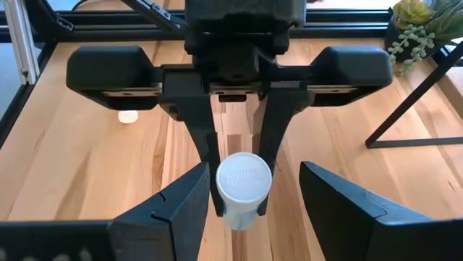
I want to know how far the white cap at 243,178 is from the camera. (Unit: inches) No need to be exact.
Roughly 4 inches.
